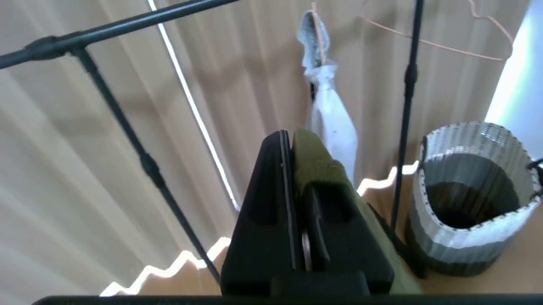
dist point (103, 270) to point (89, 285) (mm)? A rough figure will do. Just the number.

118

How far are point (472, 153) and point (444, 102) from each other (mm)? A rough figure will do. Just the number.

265

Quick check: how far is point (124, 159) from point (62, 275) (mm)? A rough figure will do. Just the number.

658

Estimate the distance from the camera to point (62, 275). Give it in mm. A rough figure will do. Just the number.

1126

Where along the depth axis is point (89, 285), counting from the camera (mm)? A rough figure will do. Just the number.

1209

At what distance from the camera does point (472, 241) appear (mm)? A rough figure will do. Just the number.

832

